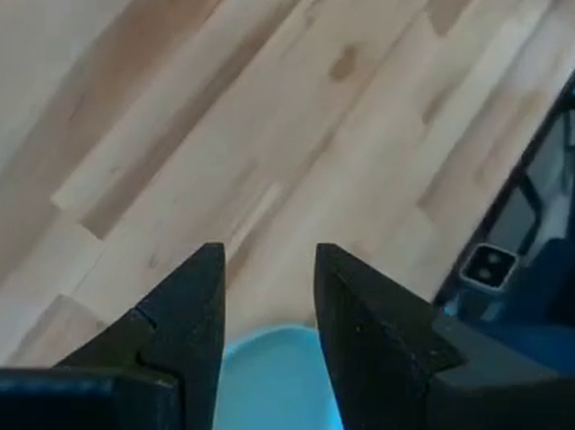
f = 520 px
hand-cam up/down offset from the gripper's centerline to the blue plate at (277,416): 28 centimeters down
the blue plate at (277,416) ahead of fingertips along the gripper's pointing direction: 24 centimeters
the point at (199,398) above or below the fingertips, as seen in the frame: below
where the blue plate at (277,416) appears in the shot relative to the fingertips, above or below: below
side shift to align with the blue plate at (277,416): 3 centimeters right
